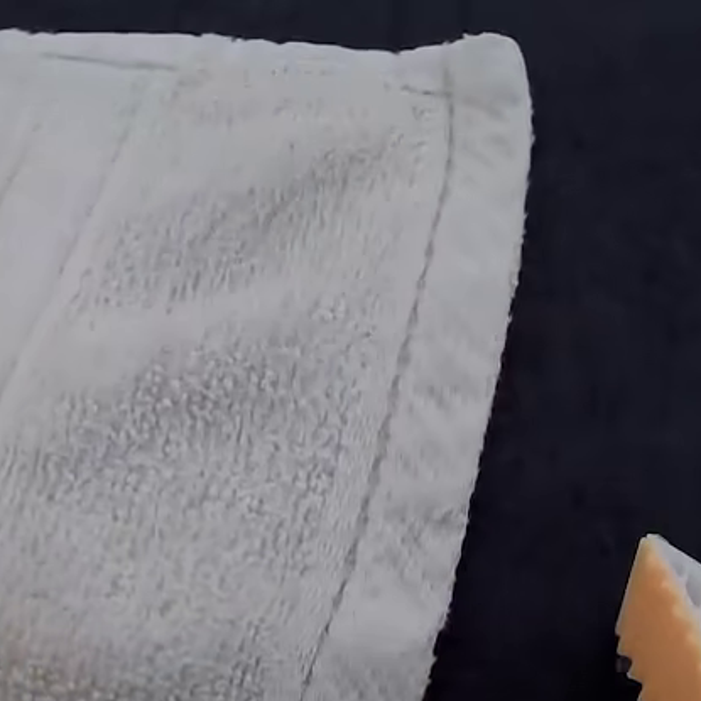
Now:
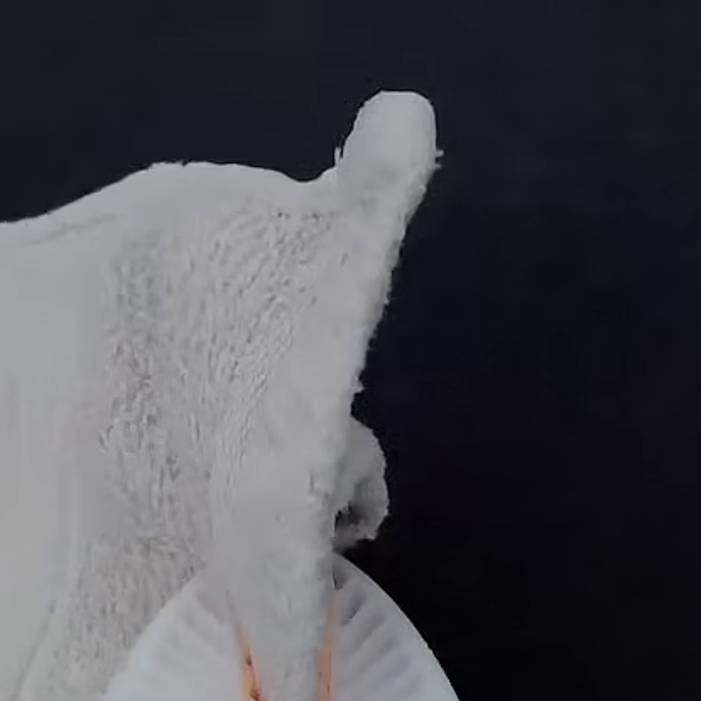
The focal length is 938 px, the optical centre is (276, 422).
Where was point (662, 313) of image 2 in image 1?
out of view
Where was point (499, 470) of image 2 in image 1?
out of view
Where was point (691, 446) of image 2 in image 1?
out of view
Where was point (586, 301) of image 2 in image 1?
out of view
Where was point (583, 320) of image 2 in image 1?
out of view
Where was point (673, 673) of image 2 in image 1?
out of view
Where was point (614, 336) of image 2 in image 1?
out of view
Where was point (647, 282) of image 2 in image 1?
out of view
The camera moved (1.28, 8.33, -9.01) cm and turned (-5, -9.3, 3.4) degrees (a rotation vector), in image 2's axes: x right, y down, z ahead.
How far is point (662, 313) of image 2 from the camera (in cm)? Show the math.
Same point in image 1: out of view, so can't triangulate
Depth ≈ 17.7 cm
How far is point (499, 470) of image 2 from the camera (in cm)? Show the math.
Same point in image 1: out of view, so can't triangulate
Depth ≈ 17.9 cm
